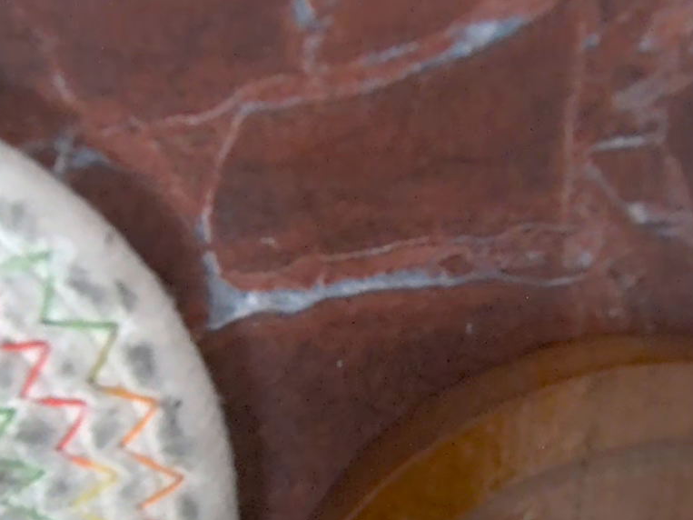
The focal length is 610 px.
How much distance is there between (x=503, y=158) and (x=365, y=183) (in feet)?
0.057

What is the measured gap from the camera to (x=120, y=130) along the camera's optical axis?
7.6 cm

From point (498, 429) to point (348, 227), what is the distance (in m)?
0.030

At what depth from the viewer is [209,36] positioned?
0.075m

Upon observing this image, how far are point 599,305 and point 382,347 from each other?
0.029m

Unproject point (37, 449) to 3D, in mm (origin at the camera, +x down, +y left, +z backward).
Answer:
(22, 38, -75)

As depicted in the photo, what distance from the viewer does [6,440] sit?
0.075m

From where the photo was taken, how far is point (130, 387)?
0.073 m

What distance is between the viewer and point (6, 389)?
0.074m

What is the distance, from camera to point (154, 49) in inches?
2.96

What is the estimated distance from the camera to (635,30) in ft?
0.248

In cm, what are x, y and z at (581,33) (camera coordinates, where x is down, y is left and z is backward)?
(-2.4, -2.8, -7.6)

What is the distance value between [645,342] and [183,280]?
0.060m

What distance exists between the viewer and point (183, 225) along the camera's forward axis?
0.078m

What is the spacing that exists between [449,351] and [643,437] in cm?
2.7

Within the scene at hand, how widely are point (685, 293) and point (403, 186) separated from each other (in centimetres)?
4.0

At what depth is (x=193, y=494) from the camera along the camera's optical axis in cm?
7.5

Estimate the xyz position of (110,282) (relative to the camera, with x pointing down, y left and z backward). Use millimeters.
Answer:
(3, 27, -71)
